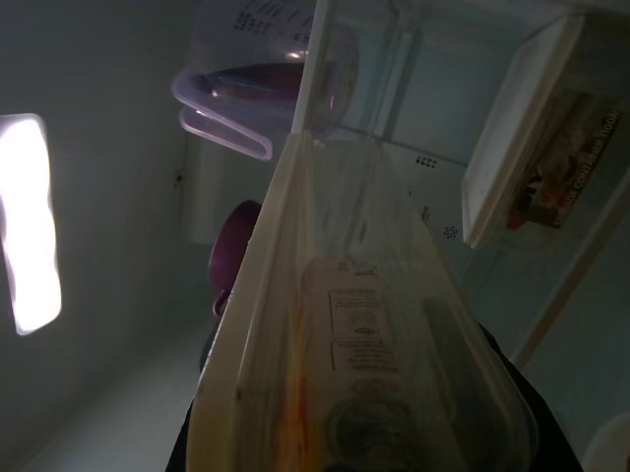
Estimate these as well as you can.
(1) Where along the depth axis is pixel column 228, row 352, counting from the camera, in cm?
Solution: 6.9 cm
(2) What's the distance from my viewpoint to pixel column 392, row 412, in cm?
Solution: 6.8 cm
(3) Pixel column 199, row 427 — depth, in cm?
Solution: 6.1 cm
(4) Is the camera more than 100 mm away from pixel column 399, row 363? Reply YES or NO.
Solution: NO
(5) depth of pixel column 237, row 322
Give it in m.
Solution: 0.075 m
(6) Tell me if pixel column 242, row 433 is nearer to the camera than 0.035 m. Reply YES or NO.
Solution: NO
